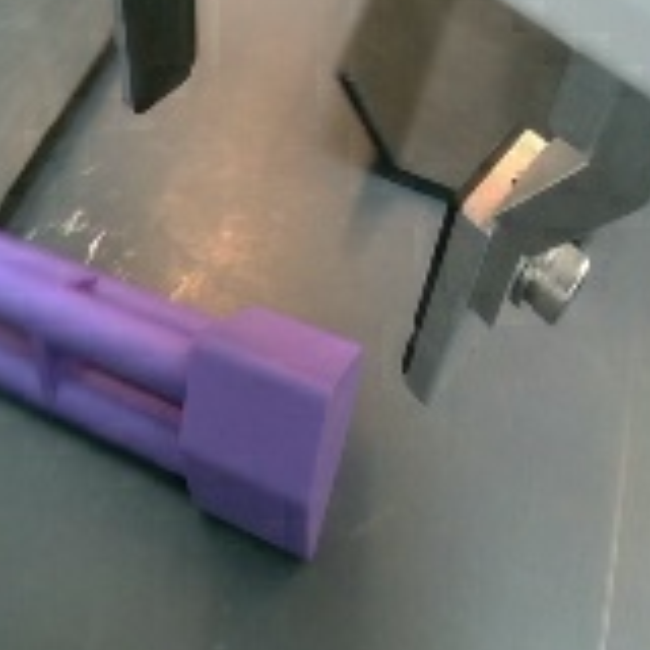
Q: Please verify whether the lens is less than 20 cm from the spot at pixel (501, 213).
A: yep
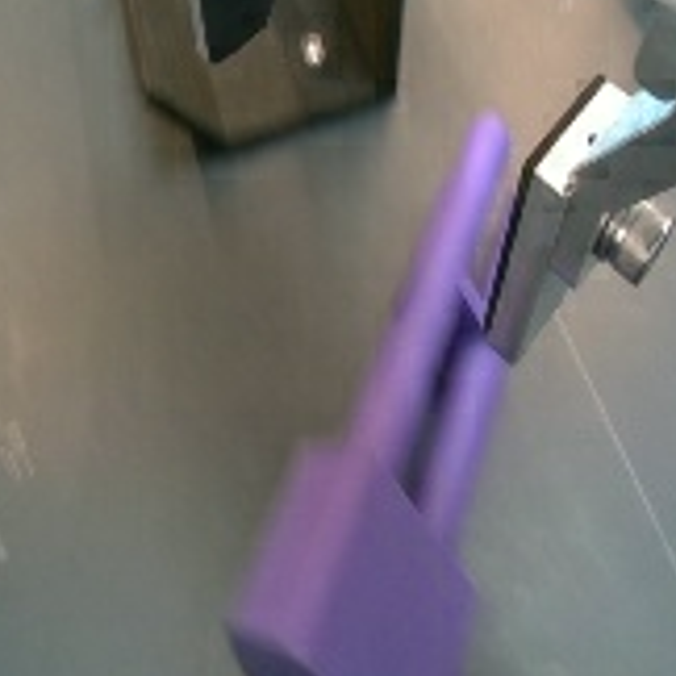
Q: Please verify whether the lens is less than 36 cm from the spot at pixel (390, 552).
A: yep
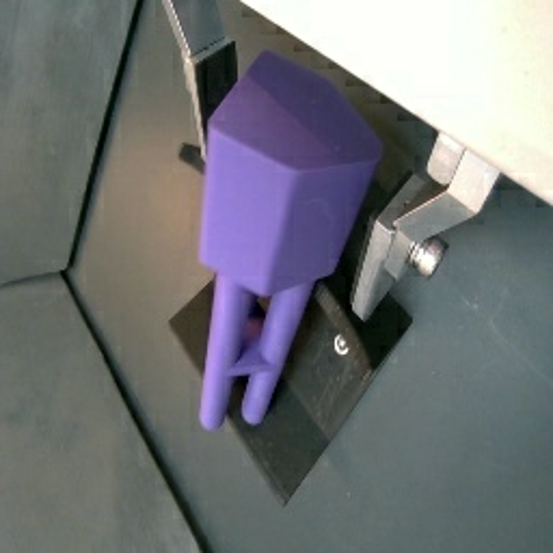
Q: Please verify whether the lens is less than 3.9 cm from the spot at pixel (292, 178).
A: nope
